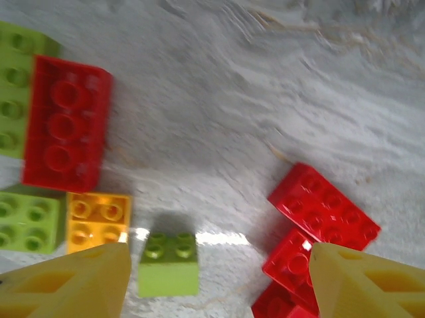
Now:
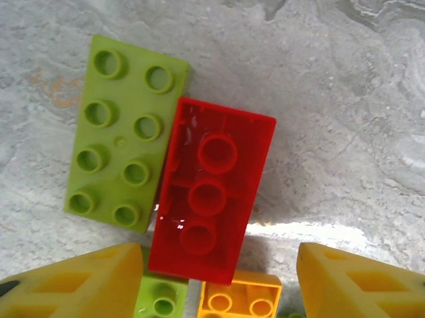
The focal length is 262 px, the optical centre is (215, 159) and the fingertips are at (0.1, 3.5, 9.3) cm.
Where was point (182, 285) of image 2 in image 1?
[53, 199]
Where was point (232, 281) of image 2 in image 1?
[89, 193]
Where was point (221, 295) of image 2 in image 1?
[80, 202]
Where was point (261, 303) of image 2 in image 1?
[113, 208]
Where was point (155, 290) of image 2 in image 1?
[30, 204]
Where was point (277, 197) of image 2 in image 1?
[134, 140]
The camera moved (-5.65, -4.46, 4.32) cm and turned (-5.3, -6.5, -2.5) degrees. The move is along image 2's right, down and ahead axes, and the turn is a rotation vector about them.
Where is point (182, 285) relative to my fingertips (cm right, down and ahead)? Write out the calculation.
Match in image 1: (53, 199)
Lens distortion: small
Corrected for the turn = (53, 199) rotated by (5.3, 6.5, 2.5) degrees = (92, 167)
Shift in y = 167 - 285 = -118 px
Pixels from centre = 167 - 159 = 8 px
Depth = (focal length * move down - pixels from centre * move ahead) / shift = (262 * (-4.46) - 8 * 4.32) / (-118) = (-1168.52 - 34.56) / (-118) = -1203.08 / (-118) = 10.2 cm
Right of the camera = (x - centre x) * depth / focal length = (182 - 215) * 10.2 / 262 = -1.3 cm
Down from the camera = (y - centre y) * depth / focal length = (285 - 159) * 10.2 / 262 = 4.9 cm
From the fingertips = (right, down, depth) - fingertips = (-1.3, 4.9, 10.2) - (0.1, 3.5, 9.3) = (-1.4, 1.4, 0.9) cm
Between the fingers? maybe
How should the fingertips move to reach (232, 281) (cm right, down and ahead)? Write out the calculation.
Match in image 1: (89, 193)
Lens distortion: small
Corrected for the turn = (89, 193) rotated by (5.3, 6.5, 2.5) degrees = (124, 163)
Shift in y = 163 - 281 = -118 px
Pixels from centre = 163 - 159 = 4 px
Depth = (focal length * move down - pixels from centre * move ahead) / shift = (262 * (-4.46) - 4 * 4.32) / (-118) = (-1168.52 - 17.28) / (-118) = -1185.8 / (-118) = 10.0 cm
Right of the camera = (x - centre x) * depth / focal length = (232 - 215) * 10.0 / 262 = 0.6 cm
Down from the camera = (y - centre y) * depth / focal length = (281 - 159) * 10.0 / 262 = 4.7 cm
From the fingertips = (right, down, depth) - fingertips = (0.6, 4.7, 10.0) - (0.1, 3.5, 9.3) = (0.5, 1.2, 0.7) cm
Between the fingers? maybe
